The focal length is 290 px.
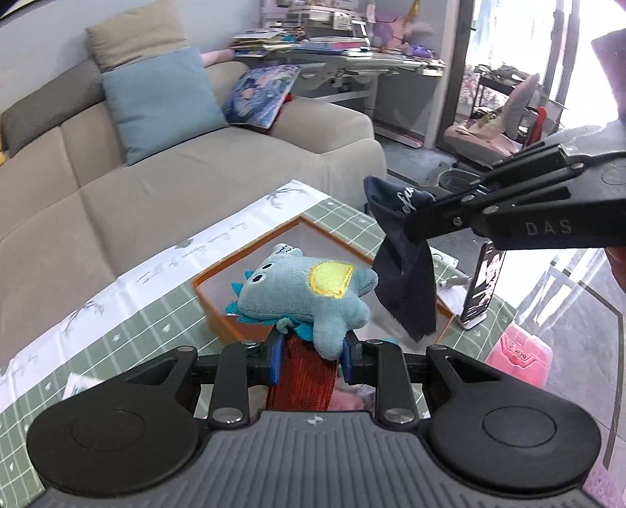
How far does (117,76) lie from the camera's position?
74.6cm

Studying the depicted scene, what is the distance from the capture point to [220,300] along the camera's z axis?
424 mm

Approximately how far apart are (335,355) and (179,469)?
0.260ft

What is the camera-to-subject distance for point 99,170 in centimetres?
86.1

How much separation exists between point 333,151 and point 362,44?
0.591 meters

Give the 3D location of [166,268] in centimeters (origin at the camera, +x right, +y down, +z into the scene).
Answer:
(-29.9, 1.6, 53.6)

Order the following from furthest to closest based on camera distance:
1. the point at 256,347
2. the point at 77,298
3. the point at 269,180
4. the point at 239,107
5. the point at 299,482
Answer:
the point at 239,107 > the point at 269,180 > the point at 77,298 > the point at 256,347 > the point at 299,482

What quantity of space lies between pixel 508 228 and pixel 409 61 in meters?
1.597

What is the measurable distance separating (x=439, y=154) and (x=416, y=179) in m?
0.518

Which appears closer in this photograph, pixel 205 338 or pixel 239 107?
pixel 205 338

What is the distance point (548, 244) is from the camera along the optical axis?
0.079 meters

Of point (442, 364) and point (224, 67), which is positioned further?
point (224, 67)

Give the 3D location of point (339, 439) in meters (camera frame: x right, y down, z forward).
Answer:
(0.005, 0.038, 0.053)

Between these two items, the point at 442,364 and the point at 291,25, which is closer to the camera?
the point at 442,364

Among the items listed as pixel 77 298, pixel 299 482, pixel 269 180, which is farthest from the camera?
pixel 269 180

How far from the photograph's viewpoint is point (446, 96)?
1.740 meters

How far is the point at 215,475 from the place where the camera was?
0.134ft

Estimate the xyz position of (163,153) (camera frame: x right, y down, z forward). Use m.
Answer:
(-0.535, -0.381, 0.886)

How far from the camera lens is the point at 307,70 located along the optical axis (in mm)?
1302

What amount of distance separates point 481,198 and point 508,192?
0.056ft

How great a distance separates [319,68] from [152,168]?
0.992 metres

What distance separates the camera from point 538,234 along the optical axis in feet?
0.268

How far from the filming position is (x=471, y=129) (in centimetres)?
112.3
